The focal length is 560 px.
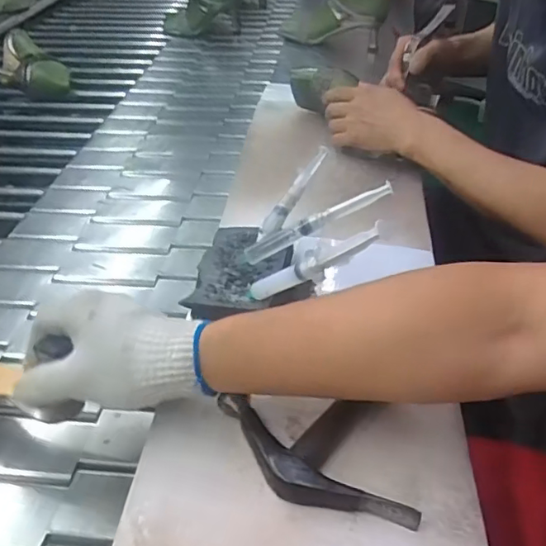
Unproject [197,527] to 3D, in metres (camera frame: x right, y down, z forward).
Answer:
(-0.052, 0.177, 0.387)

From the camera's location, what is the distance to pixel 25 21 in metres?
1.625

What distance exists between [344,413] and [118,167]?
626 millimetres

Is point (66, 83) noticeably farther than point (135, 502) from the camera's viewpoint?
Yes

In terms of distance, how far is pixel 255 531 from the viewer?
1.253 ft

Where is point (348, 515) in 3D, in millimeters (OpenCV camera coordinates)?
(53, 169, 384)

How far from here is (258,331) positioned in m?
0.386

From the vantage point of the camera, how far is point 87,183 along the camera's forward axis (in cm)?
86.8

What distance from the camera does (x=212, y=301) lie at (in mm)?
512

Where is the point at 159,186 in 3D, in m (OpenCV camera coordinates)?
(-0.172, -0.131, 0.857)

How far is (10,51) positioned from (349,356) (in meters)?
1.139

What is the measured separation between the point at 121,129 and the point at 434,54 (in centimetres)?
56.5

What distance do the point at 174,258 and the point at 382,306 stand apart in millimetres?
390

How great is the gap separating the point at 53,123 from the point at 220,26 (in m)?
0.643

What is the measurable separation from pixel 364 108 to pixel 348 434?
1.538 ft

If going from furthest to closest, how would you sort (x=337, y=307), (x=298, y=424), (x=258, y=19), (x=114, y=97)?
1. (x=258, y=19)
2. (x=114, y=97)
3. (x=298, y=424)
4. (x=337, y=307)

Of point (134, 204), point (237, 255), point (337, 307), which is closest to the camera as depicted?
point (337, 307)

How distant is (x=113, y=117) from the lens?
107.2 centimetres

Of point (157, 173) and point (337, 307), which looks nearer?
point (337, 307)

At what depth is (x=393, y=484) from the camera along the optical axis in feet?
1.327

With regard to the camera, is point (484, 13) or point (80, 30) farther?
point (484, 13)

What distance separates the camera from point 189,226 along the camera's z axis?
763 mm

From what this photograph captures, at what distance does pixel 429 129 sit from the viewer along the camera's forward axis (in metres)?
0.714
